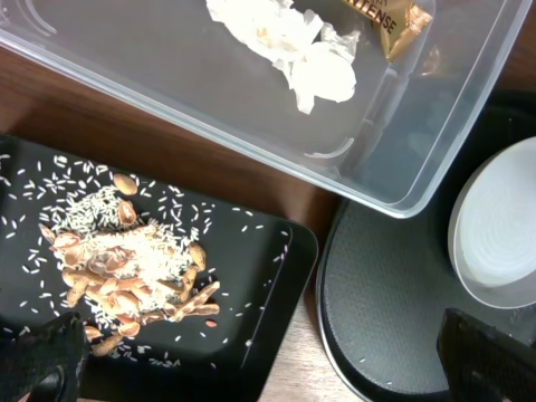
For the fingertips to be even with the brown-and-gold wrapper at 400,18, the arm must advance 24.4 centimeters.
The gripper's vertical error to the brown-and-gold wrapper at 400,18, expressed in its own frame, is 7.7 centimeters up.
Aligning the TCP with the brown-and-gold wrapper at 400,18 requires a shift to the right.
